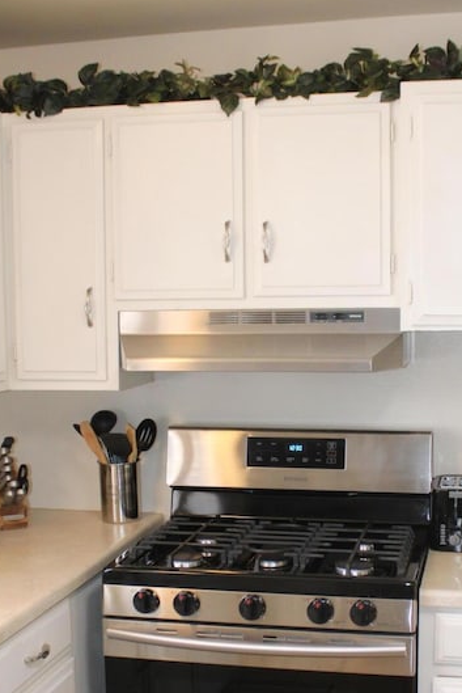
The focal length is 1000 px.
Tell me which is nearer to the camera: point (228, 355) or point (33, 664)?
point (33, 664)

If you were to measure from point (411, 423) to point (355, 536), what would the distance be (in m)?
0.43

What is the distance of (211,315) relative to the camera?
9.53 ft

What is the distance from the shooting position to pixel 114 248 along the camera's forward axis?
117 inches

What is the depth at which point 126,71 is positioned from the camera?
10.9 feet

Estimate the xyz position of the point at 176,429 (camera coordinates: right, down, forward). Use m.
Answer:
(-0.18, 0.27, 3.25)

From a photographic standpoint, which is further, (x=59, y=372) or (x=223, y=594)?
(x=59, y=372)

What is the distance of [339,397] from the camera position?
317 cm

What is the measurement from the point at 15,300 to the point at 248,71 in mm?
962

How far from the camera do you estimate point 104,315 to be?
2994 mm

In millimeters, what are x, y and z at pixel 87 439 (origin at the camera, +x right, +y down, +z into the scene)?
(-465, 301, 3242)

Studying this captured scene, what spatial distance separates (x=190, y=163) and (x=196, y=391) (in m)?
0.78

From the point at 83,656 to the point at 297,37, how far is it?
6.43ft

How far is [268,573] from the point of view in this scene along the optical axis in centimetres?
255

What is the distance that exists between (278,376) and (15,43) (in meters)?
1.38

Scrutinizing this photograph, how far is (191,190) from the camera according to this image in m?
2.90

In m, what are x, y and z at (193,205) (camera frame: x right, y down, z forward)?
(-0.11, -0.40, 2.90)

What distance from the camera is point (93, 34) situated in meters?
3.27

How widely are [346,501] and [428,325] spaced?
2.18 feet

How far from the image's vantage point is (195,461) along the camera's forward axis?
323 centimetres
